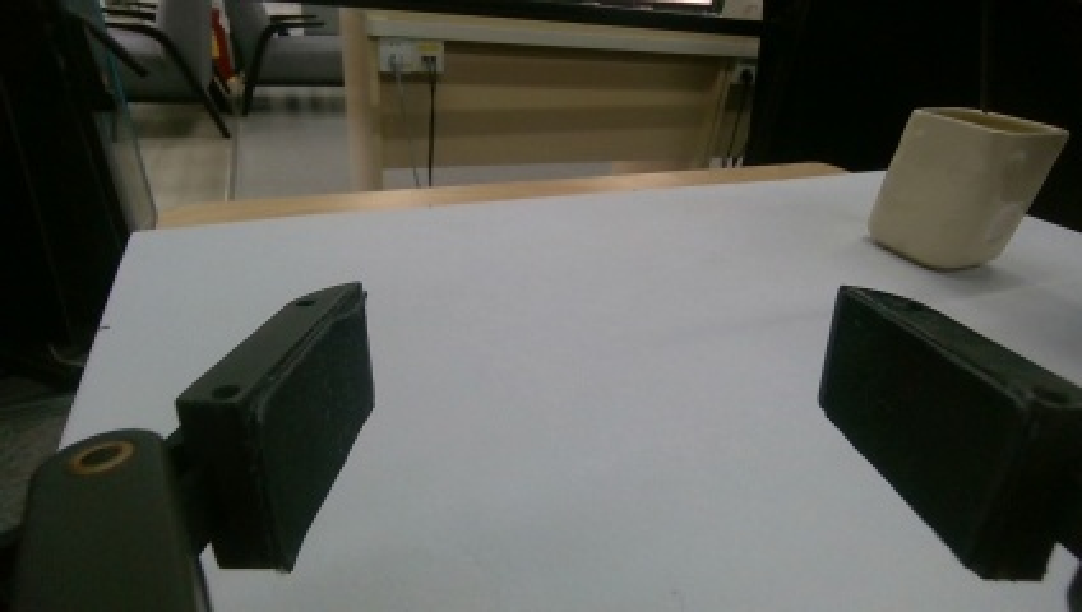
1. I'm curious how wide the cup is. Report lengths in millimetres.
100mm
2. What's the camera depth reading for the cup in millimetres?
379mm
